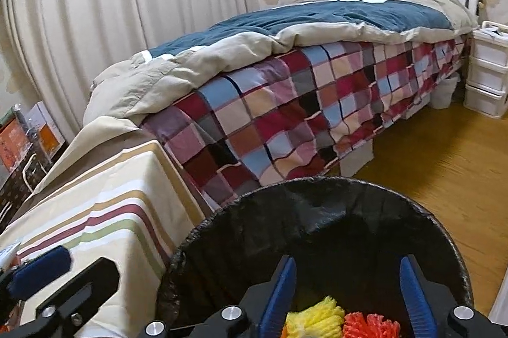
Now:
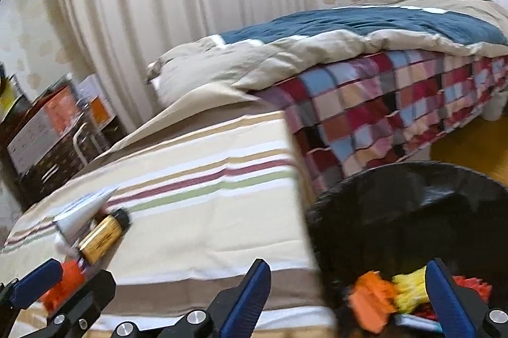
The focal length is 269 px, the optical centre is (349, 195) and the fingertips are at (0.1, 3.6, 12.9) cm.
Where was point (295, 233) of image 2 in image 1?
[117, 297]
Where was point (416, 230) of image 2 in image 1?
[314, 258]
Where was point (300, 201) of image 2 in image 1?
[138, 253]
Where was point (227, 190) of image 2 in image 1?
[85, 243]
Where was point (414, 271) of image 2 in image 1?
[306, 309]
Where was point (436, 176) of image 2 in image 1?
[328, 194]
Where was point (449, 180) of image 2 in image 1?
[342, 198]
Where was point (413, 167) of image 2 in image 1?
[297, 186]
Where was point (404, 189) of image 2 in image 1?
[288, 213]
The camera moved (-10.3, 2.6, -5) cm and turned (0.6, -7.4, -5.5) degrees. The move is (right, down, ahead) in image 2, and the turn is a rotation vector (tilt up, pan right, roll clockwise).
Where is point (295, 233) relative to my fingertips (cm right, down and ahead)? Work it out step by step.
In image 1: (117, 297)
Lens distortion: too large to triangulate
Estimated depth ≈ 18.1 cm
Right of the camera = (x - centre x) · depth / focal length = (295 - 349) · 18.1 / 269 = -3.6 cm
Down from the camera = (y - centre y) · depth / focal length = (233 - 195) · 18.1 / 269 = 2.6 cm
From the fingertips = (right, down, depth) - fingertips = (-3.6, 2.6, 18.1) - (0.1, 3.6, 12.9) = (-3.7, -1.0, 5.2) cm
Between the fingers? no
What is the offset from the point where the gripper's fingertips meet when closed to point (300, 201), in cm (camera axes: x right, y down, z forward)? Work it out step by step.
In image 1: (138, 253)
Lens distortion: too large to triangulate
Estimated depth ≈ 21.0 cm
Right of the camera = (x - centre x) · depth / focal length = (300 - 349) · 21.0 / 269 = -3.8 cm
Down from the camera = (y - centre y) · depth / focal length = (201 - 195) · 21.0 / 269 = 0.5 cm
From the fingertips = (right, down, depth) - fingertips = (-3.8, 0.5, 21.0) - (0.1, 3.6, 12.9) = (-3.9, -3.1, 8.1) cm
Between the fingers? no
